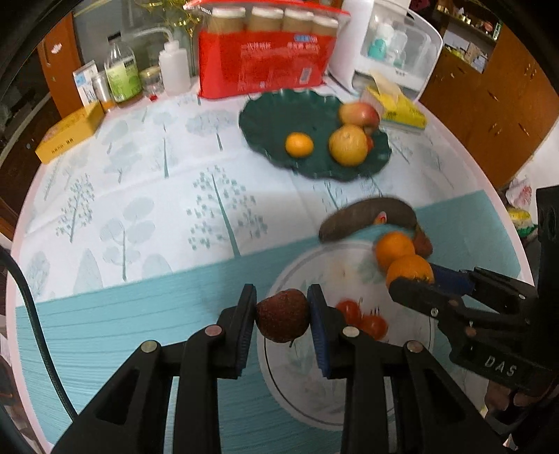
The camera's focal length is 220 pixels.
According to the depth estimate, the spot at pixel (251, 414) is 6 inches from the camera.
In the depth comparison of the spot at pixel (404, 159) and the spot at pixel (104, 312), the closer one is the spot at pixel (104, 312).
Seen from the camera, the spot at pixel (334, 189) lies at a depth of 10 inches.
